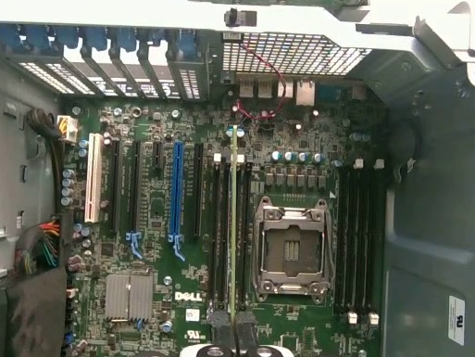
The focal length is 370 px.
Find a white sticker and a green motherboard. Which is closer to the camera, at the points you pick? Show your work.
White sticker: pixel (457, 320), depth ≈ 24.9 cm
Green motherboard: pixel (162, 274), depth ≈ 36.1 cm
Depths: 24.9 < 36.1
Answer: white sticker
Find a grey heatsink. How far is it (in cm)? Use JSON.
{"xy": [129, 296], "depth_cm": 35.3}
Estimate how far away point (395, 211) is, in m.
0.349
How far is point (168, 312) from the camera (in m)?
0.359
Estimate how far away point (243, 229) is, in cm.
36.0
